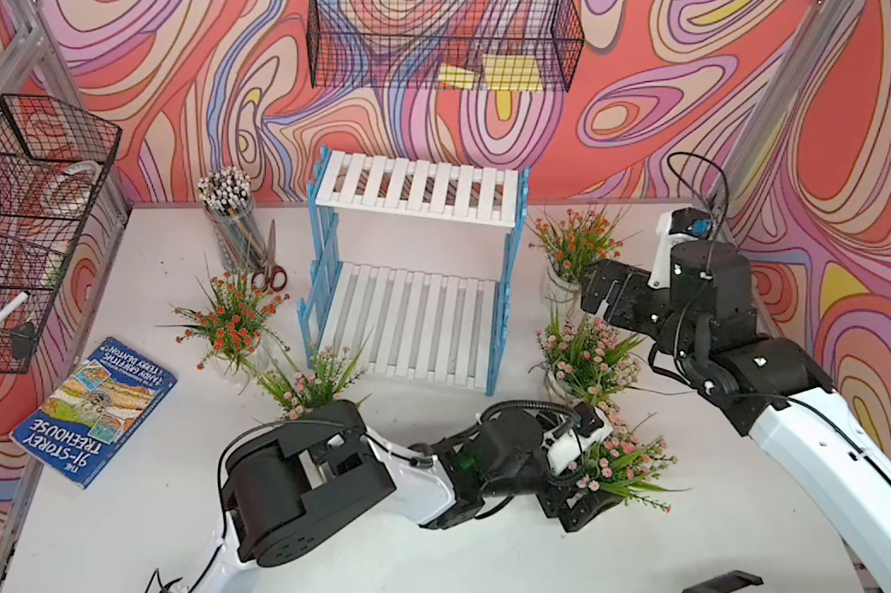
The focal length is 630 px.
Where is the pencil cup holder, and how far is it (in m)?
(224, 192), 0.986 m
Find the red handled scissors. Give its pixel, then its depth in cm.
(273, 277), 111.1 cm
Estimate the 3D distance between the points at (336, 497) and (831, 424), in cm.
39.0
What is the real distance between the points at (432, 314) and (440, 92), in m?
0.388
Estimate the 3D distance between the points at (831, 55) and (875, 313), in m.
0.405
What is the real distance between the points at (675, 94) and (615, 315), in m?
0.591
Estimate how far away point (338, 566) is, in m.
0.823
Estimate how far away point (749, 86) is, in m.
1.083
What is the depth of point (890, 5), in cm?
84.8
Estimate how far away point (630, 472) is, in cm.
73.1
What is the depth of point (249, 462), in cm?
53.2
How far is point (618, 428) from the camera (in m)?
0.768
